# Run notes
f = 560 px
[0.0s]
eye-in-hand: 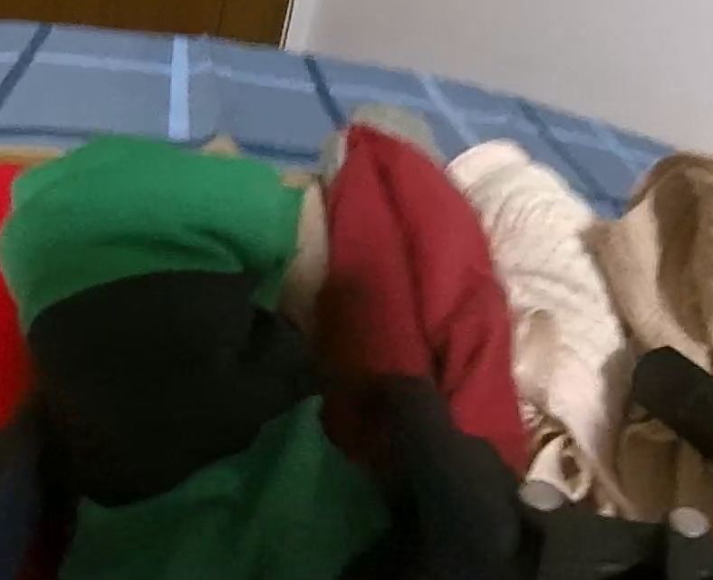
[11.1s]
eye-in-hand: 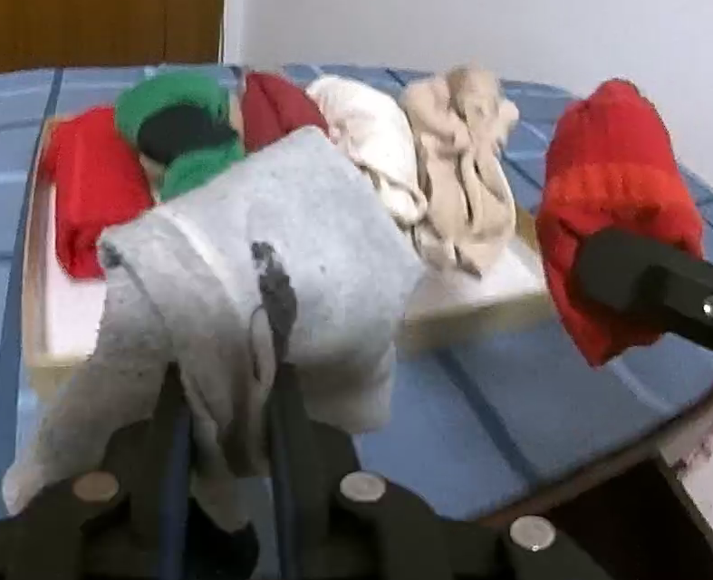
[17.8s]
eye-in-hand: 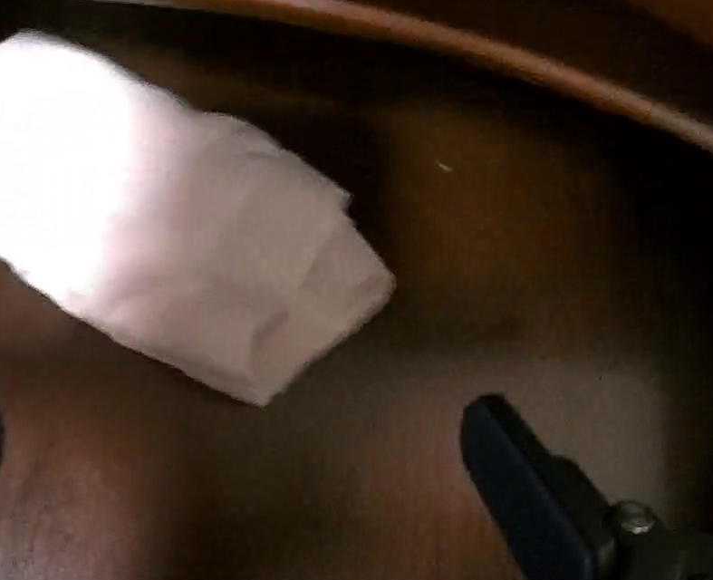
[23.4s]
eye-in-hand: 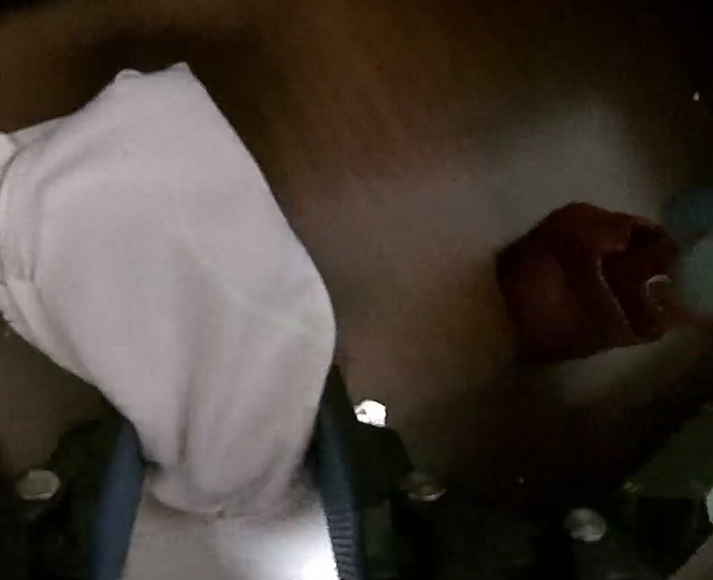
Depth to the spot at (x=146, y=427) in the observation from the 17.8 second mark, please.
5.5 in
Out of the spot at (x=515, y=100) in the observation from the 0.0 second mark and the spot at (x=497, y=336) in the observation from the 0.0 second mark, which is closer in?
The spot at (x=497, y=336) in the observation from the 0.0 second mark
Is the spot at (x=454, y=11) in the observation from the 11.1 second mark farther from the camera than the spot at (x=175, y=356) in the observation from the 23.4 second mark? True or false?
True
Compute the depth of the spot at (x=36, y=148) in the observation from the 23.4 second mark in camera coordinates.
3.9 in
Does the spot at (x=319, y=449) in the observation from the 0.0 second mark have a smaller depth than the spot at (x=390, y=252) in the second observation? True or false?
True
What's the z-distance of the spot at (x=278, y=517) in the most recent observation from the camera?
4.2 in
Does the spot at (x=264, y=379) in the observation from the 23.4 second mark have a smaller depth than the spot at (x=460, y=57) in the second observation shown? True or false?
True
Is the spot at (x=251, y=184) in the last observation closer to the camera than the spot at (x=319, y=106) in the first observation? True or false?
True
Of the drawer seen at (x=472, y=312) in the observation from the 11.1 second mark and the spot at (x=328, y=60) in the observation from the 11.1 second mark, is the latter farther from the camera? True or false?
True
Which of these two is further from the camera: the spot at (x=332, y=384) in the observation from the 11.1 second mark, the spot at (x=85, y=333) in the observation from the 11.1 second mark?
The spot at (x=85, y=333) in the observation from the 11.1 second mark
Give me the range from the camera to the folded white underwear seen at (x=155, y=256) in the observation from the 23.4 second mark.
3.9 in
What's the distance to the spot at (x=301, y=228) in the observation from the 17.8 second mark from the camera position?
5.8 in
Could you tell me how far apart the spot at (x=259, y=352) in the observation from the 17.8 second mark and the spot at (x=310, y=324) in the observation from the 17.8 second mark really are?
0.6 in
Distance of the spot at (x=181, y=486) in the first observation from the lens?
3.3 in
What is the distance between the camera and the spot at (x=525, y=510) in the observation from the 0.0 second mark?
2.9 in
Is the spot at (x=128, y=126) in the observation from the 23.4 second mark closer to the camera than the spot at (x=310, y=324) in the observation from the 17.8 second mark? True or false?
True
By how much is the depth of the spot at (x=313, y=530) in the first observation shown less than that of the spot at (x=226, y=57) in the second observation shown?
51.9 in
